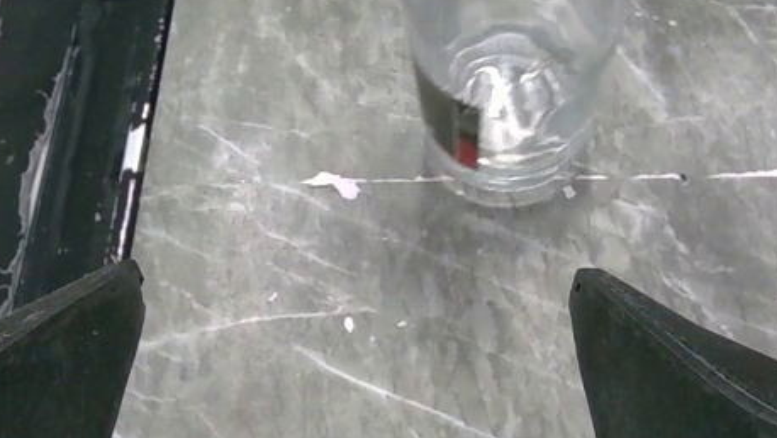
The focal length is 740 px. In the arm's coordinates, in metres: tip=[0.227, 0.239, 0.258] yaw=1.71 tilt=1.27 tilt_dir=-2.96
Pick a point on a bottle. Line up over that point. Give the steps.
Bottle: at (513, 9)
Going straight down, the gripper lands at: (432, 419)
Error right in the picture ≈ 0.043 m
Error up in the picture ≈ 0.129 m
Picture right, in the arm's axes = (cos(yaw), sin(yaw)) = (cos(1.71), sin(1.71)) = (-0.139, 0.990)
Picture up, in the arm's axes = (-sin(yaw), cos(yaw)) = (-0.990, -0.139)
Move = error right × picture right + error up × picture up = 0.043 × (-0.139, 0.990) + 0.129 × (-0.990, -0.139) = (-0.134, 0.025) m
Goal = tip + move = (0.227, 0.239) + (-0.134, 0.025) = (0.093, 0.264) m
Distance to move = √((-0.134)² + 0.025²) = 0.136 m
Already lined up (within 0.02 m)? 0.136 ≥ 0.02, so no
